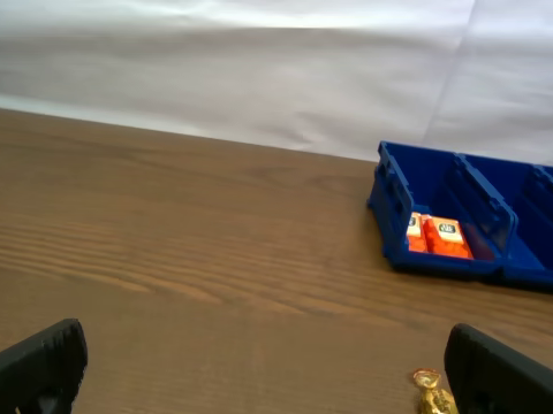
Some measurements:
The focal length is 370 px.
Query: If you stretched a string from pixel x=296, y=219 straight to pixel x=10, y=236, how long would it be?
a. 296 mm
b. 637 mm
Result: a
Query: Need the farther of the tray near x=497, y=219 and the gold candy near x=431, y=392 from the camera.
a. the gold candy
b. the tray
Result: b
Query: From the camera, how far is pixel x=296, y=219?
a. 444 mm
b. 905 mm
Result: a
